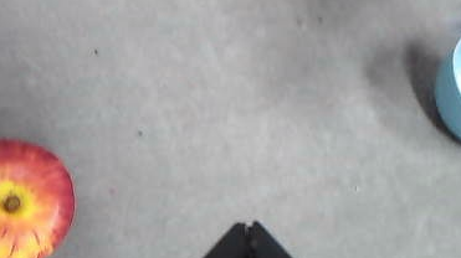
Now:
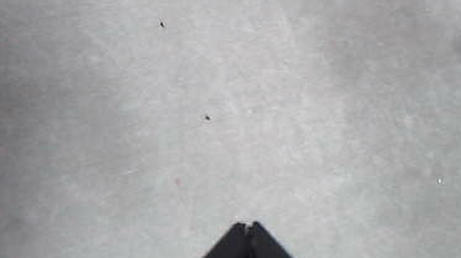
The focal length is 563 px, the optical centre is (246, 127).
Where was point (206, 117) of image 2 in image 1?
[139, 133]
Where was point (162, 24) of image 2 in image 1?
[96, 51]
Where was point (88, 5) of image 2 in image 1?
[27, 35]
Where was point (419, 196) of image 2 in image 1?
[340, 203]
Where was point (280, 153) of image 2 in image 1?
[209, 165]
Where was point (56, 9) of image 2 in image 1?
out of view
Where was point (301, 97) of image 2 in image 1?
[227, 116]
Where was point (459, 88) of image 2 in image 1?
[372, 109]
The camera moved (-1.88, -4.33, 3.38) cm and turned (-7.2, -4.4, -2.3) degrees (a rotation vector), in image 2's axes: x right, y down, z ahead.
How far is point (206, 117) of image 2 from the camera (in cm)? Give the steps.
Match in image 1: (139, 133)
Lens distortion: small
With the camera's turn undone = (139, 133) rotated by (7.2, 4.4, 2.3) degrees = (184, 59)
Disparity in y = 59 - 117 = -58 px
Pixels from centre = 59 - 127 = -68 px
Depth = (focal length * move down - pixels from centre * move ahead) / disparity = (563 * (-4.33) - (-68) * 3.38) / (-58) = (-2437.79 - (-229.84)) / (-58) = -2207.95 / (-58) = 38.1 cm
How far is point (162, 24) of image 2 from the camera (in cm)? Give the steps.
Match in image 1: (96, 51)
Lens distortion: small
With the camera's turn undone = (96, 51) rotated by (7.2, 4.4, 2.3) degrees = (143, -26)
Disparity in y = -26 - 24 = -50 px
Pixels from centre = -26 - 127 = -153 px
Depth = (focal length * move down - pixels from centre * move ahead) / disparity = (563 * (-4.33) - (-153) * 3.38) / (-50) = (-2437.79 - (-517.14)) / (-50) = -1920.65 / (-50) = 38.4 cm
